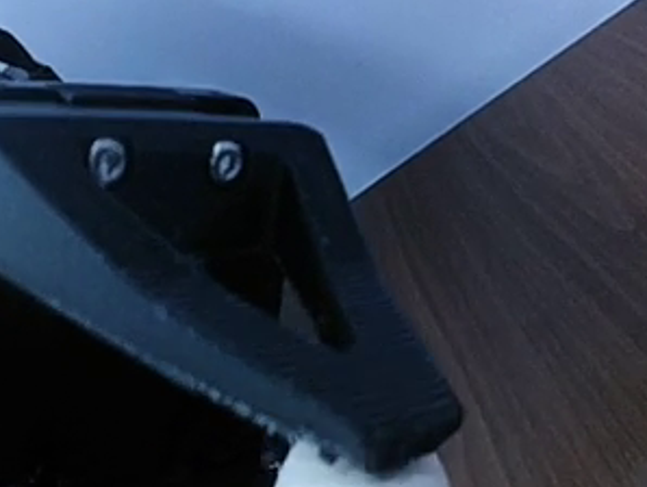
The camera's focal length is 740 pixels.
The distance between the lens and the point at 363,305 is 90 millimeters.
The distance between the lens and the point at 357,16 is 665 millimeters.
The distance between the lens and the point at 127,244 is 89 millimeters.
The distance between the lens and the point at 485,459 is 414 millimeters.
